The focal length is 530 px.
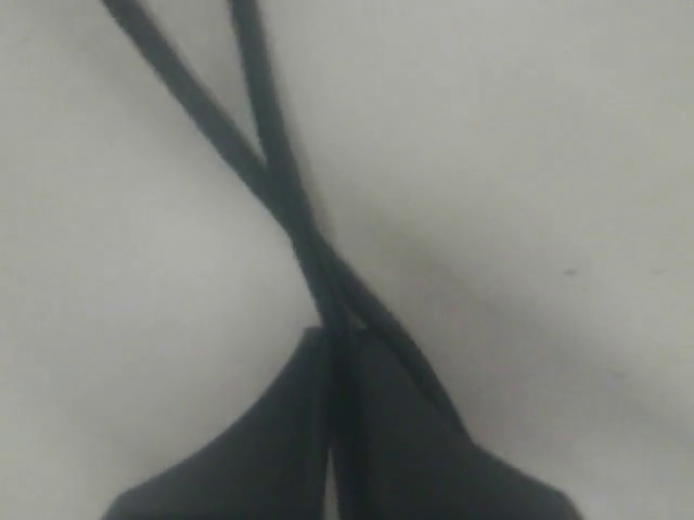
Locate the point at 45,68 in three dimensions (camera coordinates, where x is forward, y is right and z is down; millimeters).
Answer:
(137, -76, -43)

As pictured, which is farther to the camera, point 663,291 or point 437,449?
point 663,291

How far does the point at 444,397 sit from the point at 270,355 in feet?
0.136

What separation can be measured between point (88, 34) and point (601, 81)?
0.124 meters

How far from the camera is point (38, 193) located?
0.136 m

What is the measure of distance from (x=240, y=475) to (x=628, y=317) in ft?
0.308

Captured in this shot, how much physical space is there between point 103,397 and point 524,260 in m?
0.106

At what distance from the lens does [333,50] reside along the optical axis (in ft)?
0.421

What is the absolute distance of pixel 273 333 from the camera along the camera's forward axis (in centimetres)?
12.7

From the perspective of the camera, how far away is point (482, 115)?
123mm

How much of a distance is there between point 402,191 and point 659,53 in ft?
0.208

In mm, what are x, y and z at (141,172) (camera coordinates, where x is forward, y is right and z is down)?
(133, -51, -16)

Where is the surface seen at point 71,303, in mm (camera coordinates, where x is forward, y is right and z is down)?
(134, -68, 17)

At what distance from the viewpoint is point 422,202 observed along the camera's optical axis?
0.408 ft

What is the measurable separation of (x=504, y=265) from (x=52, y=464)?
0.120 meters

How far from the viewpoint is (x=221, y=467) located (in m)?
0.064

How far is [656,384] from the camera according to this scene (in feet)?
0.385

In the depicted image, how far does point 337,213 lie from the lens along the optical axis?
12.7cm

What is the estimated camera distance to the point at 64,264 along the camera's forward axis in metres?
0.135

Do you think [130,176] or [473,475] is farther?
[130,176]
